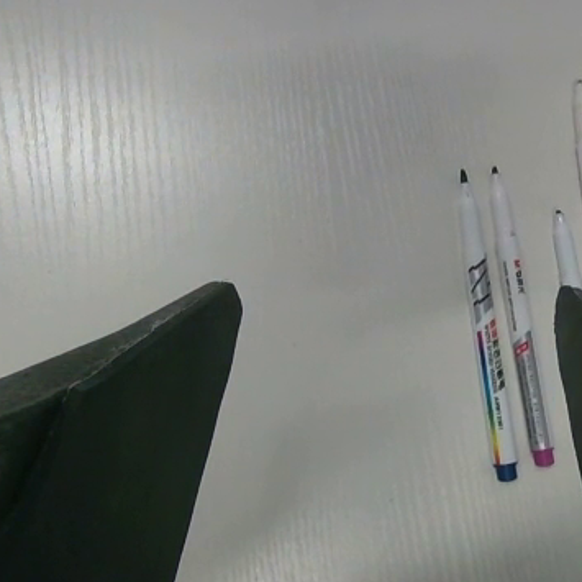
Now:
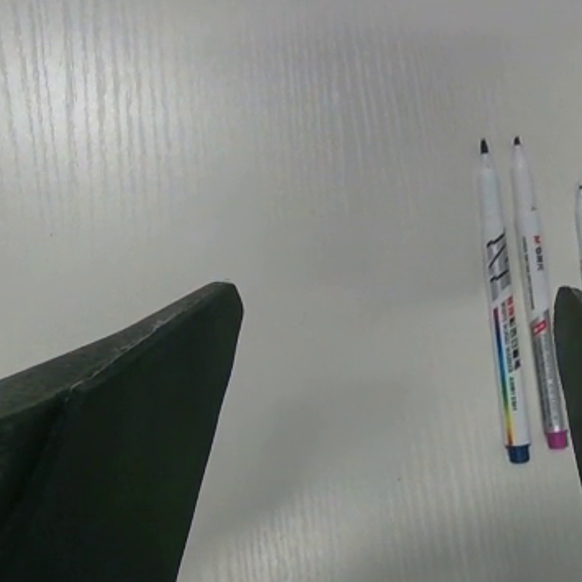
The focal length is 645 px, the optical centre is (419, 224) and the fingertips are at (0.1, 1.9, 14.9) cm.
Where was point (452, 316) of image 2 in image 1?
[437, 340]
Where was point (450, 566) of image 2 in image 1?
out of view
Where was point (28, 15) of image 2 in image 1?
[26, 63]
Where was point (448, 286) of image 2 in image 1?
[432, 311]
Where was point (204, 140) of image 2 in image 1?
[195, 178]
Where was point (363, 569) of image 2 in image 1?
out of view
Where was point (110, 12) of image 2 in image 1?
[104, 57]
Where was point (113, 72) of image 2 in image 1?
[108, 116]
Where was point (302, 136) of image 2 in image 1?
[289, 171]
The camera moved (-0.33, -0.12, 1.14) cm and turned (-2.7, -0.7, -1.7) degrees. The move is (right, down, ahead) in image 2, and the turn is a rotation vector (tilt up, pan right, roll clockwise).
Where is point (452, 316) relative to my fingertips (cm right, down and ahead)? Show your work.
In image 1: (437, 340)
Lens distortion: small, but there's too little parallax to triangulate reliably
Depth by eye ≈ 26.7 cm
Right of the camera = (x - centre x) * depth / focal length = (452 - 419) * 26.7 / 645 = 1.4 cm
Down from the camera = (y - centre y) * depth / focal length = (316 - 224) * 26.7 / 645 = 3.8 cm
Offset = (right, down, depth) - fingertips = (1.4, 3.8, 26.7) - (0.1, 1.9, 14.9) = (1.3, 1.9, 11.8) cm
Between the fingers? no
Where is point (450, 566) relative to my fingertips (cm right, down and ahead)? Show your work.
In image 1: out of view, so can't triangulate
Depth by eye ≈ 25.7 cm
Right of the camera ≈ 1.2 cm
Down from the camera ≈ 13.8 cm
Offset = (right, down, depth) - fingertips = (1.2, 13.8, 25.7) - (0.1, 1.9, 14.9) = (1.1, 11.9, 10.8) cm
Between the fingers? no
